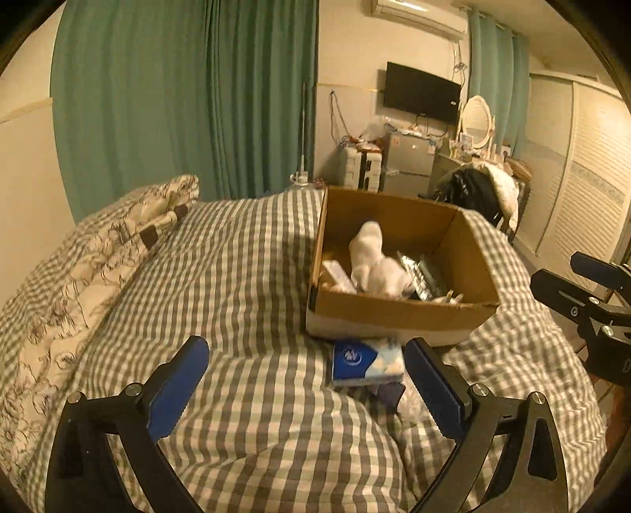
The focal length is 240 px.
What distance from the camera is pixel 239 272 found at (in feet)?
1.147

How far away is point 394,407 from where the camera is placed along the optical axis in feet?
0.724

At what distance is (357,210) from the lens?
0.345 metres

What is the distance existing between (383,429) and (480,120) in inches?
99.37

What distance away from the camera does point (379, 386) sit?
0.756ft

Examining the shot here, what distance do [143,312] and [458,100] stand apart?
2507 millimetres

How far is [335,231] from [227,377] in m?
0.260

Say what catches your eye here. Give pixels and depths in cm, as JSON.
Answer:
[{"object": "bed", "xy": [245, 253], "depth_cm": 36.4}]

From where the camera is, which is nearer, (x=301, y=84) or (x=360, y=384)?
(x=360, y=384)

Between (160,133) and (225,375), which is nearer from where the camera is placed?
(225,375)

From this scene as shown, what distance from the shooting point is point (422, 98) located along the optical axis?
4.882 ft

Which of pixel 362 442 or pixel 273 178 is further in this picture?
pixel 273 178

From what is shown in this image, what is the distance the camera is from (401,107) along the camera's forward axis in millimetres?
1573

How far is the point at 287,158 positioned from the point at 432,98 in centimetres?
143.1

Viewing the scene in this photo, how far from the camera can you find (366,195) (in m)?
0.328

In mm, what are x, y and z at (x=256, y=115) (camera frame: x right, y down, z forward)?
(-419, -1311, 1725)

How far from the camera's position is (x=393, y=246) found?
1.253 feet

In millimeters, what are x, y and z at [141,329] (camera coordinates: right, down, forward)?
(-262, 95, 314)
